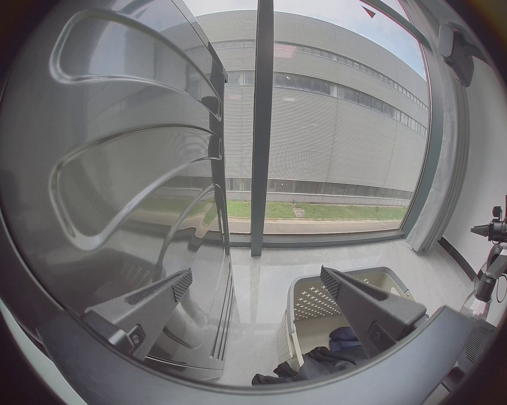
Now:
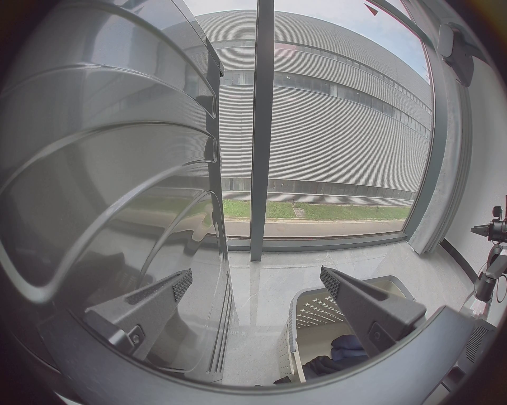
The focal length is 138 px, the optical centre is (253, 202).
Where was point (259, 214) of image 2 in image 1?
[259, 213]
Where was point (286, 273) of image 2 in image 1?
[285, 268]
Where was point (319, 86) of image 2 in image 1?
[318, 86]
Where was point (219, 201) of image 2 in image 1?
[224, 198]
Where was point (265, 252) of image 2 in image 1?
[265, 248]
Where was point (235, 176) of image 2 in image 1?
[235, 176]
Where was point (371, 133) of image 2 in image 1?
[368, 133]
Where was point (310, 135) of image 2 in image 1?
[308, 135]
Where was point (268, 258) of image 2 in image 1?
[268, 254]
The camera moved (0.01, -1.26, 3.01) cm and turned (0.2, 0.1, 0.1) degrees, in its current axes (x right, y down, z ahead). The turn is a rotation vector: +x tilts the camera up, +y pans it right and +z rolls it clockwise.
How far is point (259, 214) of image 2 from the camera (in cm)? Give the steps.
Match in image 1: (259, 213)
Lens distortion: small
Without the rotation = (259, 213) rotated by (-0.2, -0.1, -0.1) degrees = (259, 213)
Disparity in y = 213 - 214 = -1 px, too small to triangulate
Depth by eye ~ 65.2 cm
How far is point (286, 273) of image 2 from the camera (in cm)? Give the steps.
Match in image 1: (285, 268)
Lens distortion: too large to triangulate
Depth by eye ~ 71.2 cm
